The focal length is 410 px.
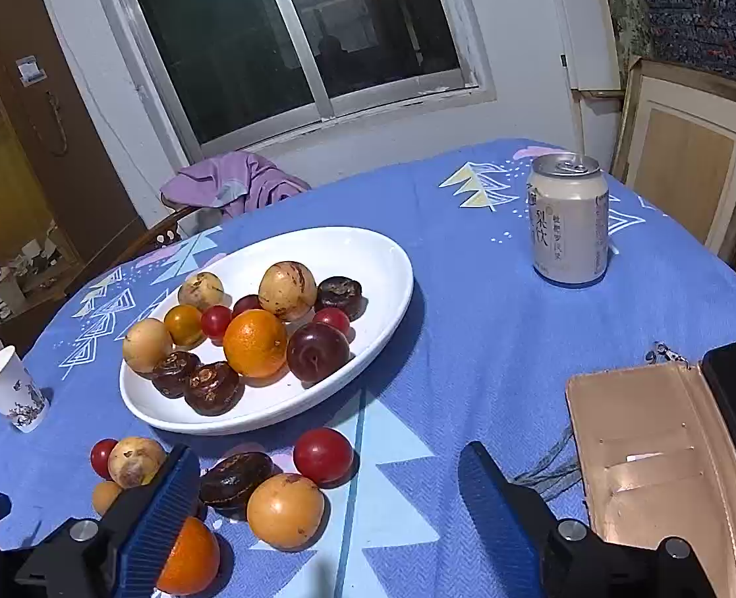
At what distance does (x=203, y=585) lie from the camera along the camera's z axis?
0.151 m

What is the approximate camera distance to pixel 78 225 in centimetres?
105.9

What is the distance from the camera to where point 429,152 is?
134.1 cm

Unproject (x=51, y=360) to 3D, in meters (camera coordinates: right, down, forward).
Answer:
(-0.444, 0.076, 0.441)

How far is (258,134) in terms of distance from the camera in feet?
4.625

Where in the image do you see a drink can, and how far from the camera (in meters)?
[569,222], 0.259 meters

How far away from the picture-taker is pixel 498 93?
1217 millimetres

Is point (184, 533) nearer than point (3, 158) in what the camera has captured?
Yes

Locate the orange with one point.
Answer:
(194, 558)

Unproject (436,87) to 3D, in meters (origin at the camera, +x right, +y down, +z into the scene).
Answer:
(0.258, -0.764, 1.310)

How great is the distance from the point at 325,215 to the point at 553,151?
1.091 ft

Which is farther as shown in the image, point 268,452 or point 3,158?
point 3,158

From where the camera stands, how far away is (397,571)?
15.7cm

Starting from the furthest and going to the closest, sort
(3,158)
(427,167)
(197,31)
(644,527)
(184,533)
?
(197,31) → (3,158) → (427,167) → (184,533) → (644,527)

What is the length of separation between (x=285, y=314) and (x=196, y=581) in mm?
187

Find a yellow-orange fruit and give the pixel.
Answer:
[286,510]

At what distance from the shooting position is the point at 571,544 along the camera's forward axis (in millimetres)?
64

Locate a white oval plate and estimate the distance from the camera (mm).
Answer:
(263,420), 220 mm

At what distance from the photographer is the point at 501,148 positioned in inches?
21.68

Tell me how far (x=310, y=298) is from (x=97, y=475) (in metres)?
0.226

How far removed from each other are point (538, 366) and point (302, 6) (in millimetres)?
1434
